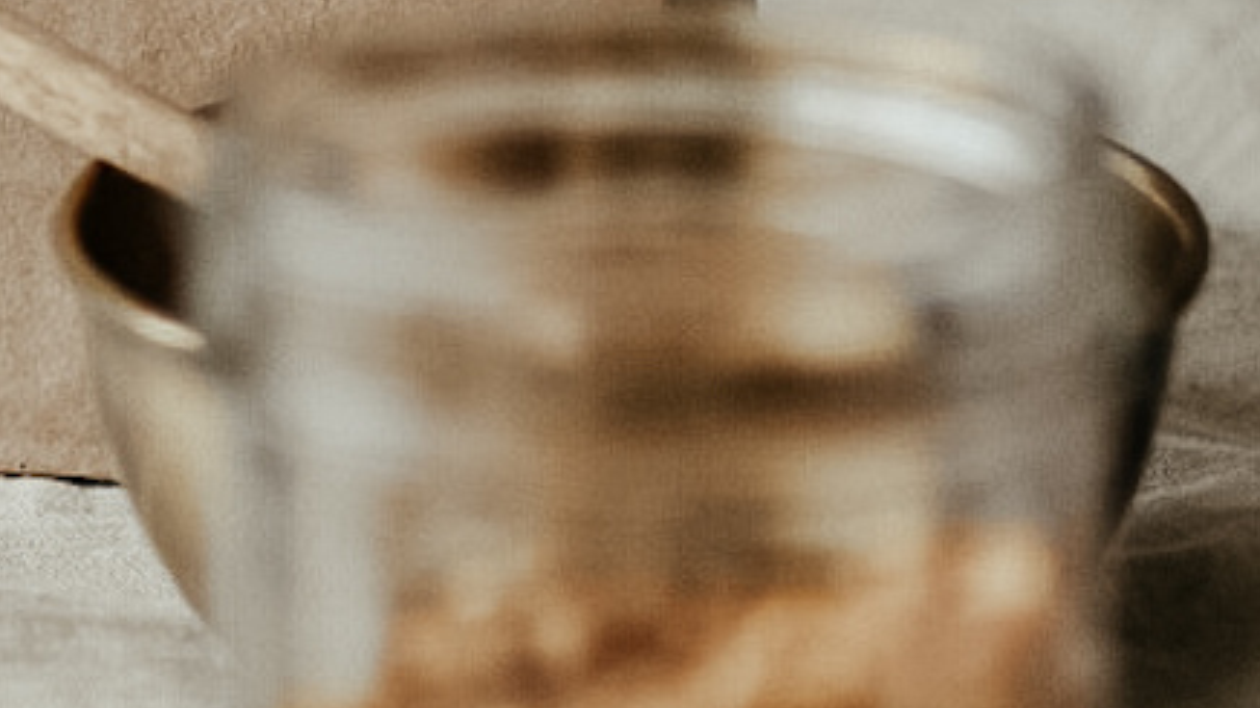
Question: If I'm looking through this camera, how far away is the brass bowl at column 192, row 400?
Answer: Approx. 77.7 cm.

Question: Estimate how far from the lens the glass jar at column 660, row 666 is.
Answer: Approx. 63.9 cm.

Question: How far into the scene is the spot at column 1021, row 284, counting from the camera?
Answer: Approx. 64.4 cm.

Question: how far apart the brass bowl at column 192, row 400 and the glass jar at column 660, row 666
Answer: Approx. 14.3 cm.

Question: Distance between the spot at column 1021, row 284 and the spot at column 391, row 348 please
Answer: Approx. 5.4 cm.

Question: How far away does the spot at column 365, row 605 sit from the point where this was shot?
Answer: Approx. 65.5 cm.

